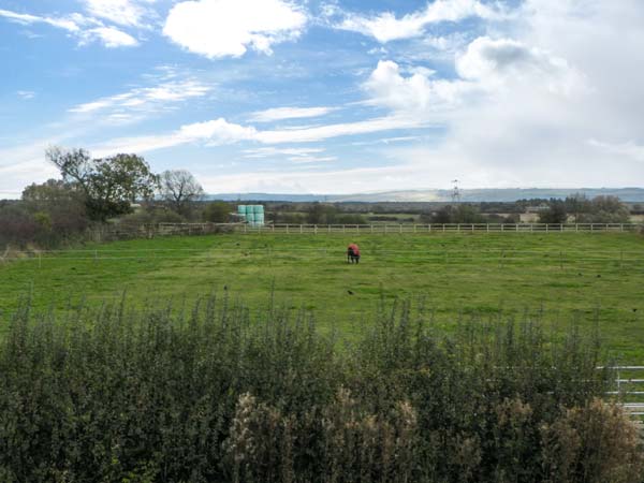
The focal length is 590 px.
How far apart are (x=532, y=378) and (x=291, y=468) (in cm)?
284

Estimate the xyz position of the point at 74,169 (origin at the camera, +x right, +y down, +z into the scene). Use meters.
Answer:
(-23.43, -6.86, 55.94)

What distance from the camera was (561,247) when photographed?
3919cm

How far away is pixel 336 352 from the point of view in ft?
24.4

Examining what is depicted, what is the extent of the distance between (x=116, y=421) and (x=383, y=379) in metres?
2.80

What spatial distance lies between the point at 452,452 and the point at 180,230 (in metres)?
52.3

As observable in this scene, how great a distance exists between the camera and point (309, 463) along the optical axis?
234 inches

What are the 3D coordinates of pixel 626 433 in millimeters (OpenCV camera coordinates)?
(2888, 1819, 5605)

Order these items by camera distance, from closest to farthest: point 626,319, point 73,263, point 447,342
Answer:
point 447,342 < point 626,319 < point 73,263

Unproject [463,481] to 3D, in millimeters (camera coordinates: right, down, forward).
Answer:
(1373, 2334, 5746)

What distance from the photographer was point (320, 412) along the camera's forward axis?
6.11 m

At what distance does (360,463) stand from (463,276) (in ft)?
64.6

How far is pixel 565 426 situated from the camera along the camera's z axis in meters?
5.67

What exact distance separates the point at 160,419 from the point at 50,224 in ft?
133

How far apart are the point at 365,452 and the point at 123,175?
177 feet

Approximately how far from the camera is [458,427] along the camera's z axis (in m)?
6.08

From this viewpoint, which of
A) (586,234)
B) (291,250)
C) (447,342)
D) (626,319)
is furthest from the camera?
(586,234)

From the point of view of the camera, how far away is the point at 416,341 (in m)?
7.10

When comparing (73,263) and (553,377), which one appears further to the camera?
(73,263)

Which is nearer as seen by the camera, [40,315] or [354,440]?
[354,440]

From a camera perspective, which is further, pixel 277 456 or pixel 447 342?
pixel 447 342

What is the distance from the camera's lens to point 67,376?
21.3 feet

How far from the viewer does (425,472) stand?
5734 mm
